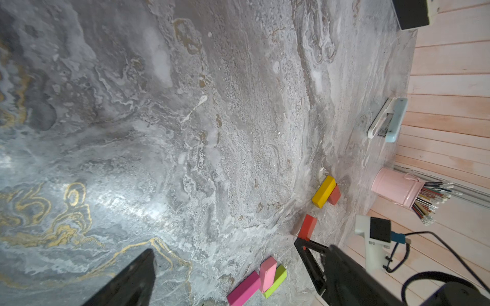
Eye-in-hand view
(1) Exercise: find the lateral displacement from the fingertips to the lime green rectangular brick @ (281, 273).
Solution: 8.2 centimeters to the right
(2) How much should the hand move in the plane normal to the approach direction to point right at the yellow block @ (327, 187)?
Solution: 16.9 centimeters to the right, 11.3 centimeters down
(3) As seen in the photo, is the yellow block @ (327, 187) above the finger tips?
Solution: yes
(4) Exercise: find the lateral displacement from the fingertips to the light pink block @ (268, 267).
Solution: 4.8 centimeters to the right
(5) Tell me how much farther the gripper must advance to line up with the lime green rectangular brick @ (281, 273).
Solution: around 14.5 centimeters
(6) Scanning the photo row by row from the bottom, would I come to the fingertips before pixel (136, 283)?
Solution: no
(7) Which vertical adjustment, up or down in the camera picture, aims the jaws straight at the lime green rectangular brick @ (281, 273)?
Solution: down
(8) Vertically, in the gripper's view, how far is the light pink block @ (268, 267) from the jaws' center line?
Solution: 20.7 centimeters down
